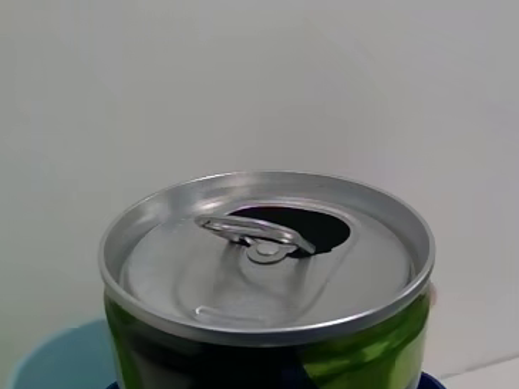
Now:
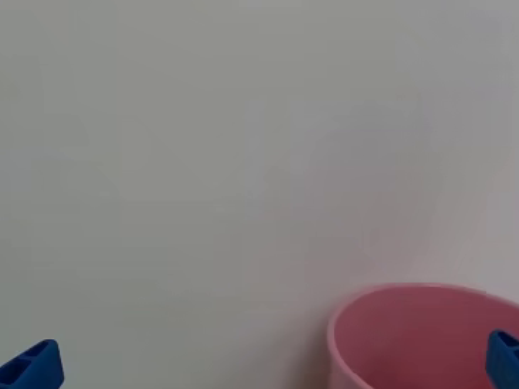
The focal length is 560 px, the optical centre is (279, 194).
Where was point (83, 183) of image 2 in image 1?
[87, 121]
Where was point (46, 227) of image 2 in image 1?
[57, 149]
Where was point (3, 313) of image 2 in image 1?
[19, 206]
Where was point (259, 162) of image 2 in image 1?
[212, 126]
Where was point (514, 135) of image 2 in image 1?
[406, 136]
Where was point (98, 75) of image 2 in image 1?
[107, 48]
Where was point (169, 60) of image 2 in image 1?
[156, 44]
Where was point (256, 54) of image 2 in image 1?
[217, 49]
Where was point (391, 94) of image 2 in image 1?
[313, 91]
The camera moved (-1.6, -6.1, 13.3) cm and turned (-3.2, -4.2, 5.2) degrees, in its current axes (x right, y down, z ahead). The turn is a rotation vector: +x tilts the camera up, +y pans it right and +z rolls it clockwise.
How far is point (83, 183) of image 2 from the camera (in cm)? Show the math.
Same point in image 1: (87, 121)
Lens distortion: small
With the camera's turn undone = (87, 121) rotated by (3.2, 4.2, -5.2) degrees = (123, 107)
Disparity in y = 107 - 183 = -76 px
Pixels from centre = 107 - 194 = -87 px
Depth = (focal length * move down - pixels from centre * move ahead) / disparity = (560 * (-6.1) - (-87) * 13.3) / (-76) = (-3416 - (-1157.1)) / (-76) = -2258.9 / (-76) = 29.7 cm
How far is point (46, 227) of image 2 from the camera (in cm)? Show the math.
Same point in image 1: (57, 149)
Lens distortion: small
With the camera's turn undone = (57, 149) rotated by (3.2, 4.2, -5.2) degrees = (98, 137)
Disparity in y = 137 - 227 = -90 px
Pixels from centre = 137 - 194 = -57 px
Depth = (focal length * move down - pixels from centre * move ahead) / disparity = (560 * (-6.1) - (-57) * 13.3) / (-90) = (-3416 - (-758.1)) / (-90) = -2657.9 / (-90) = 29.5 cm
